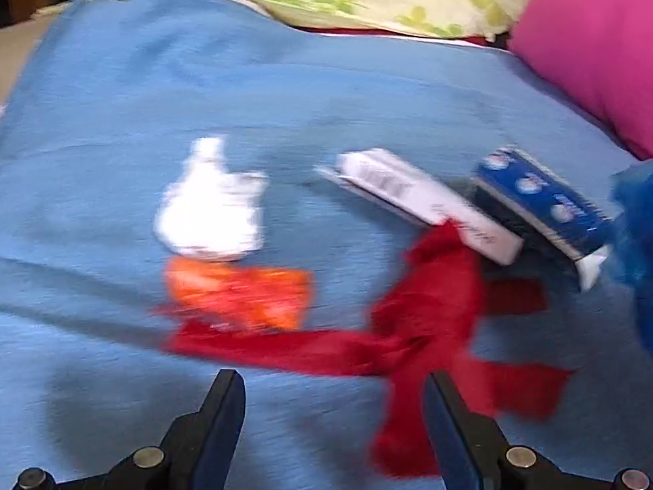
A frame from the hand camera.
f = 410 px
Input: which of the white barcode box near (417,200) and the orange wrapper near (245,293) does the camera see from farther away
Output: the white barcode box
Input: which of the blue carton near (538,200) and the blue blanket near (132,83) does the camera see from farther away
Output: the blue blanket
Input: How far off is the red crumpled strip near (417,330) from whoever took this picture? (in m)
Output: 0.164 m
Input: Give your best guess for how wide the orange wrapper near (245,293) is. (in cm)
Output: 3.0 cm
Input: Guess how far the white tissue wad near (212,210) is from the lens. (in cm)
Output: 18.6 cm
